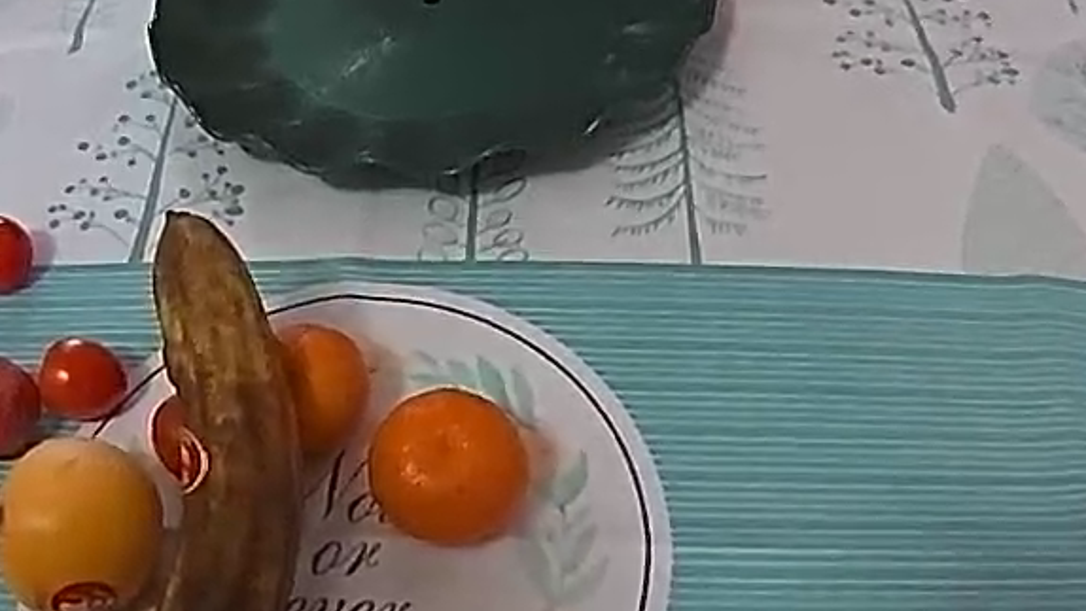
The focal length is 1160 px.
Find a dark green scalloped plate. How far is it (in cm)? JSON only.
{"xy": [630, 36], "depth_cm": 45.5}
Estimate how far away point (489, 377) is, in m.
0.384
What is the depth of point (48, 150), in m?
0.465
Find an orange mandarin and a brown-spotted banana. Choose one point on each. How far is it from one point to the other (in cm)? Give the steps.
Orange mandarin: at (445, 468), depth ≈ 33.0 cm
Brown-spotted banana: at (226, 483), depth ≈ 31.3 cm
Gap across the image ≈ 6.0 cm
Depth gap = 33.0 - 31.3 = 1.7 cm
Total distance = √(gap across the image² + depth gap²) = √(6.0² + 1.7²) = 6.2 cm
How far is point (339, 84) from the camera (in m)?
0.461
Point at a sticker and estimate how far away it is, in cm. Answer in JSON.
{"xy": [82, 602], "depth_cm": 32.4}
